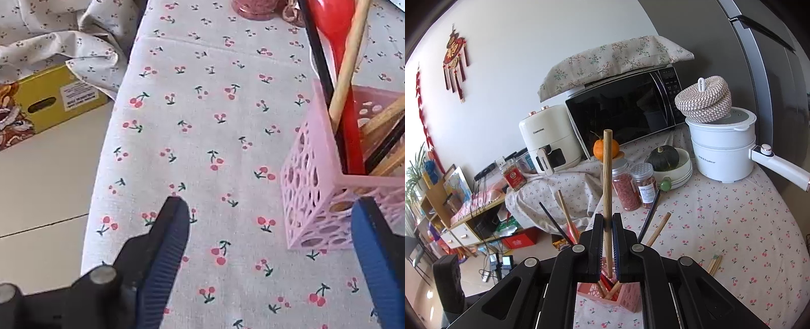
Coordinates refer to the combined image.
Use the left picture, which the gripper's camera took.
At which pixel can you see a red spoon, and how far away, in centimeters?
(331, 6), 15.9 centimeters

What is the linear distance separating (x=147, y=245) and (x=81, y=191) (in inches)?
21.30

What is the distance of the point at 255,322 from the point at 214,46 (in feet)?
0.888

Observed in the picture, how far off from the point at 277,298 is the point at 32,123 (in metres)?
0.559

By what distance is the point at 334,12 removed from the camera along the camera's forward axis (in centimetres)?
16.0

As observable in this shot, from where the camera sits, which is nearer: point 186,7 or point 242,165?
point 242,165

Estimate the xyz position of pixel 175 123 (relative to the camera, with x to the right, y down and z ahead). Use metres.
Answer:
(-0.023, -0.034, 0.300)

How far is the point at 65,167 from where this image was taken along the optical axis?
0.616m

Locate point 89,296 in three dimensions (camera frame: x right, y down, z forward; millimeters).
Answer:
(-27, 31, 77)

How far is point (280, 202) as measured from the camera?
26.8 centimetres

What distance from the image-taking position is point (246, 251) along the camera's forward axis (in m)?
0.243

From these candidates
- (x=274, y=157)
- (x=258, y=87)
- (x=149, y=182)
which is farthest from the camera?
(x=258, y=87)

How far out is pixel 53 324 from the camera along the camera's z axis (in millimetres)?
75

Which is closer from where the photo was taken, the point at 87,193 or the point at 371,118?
the point at 371,118

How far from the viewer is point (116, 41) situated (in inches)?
23.34

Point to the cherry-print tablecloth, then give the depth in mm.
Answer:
[226,300], 222 mm

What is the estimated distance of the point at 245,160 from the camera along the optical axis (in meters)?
0.288

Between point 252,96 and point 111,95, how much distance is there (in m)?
0.372

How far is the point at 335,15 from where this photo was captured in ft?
0.527

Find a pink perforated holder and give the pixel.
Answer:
(342,190)
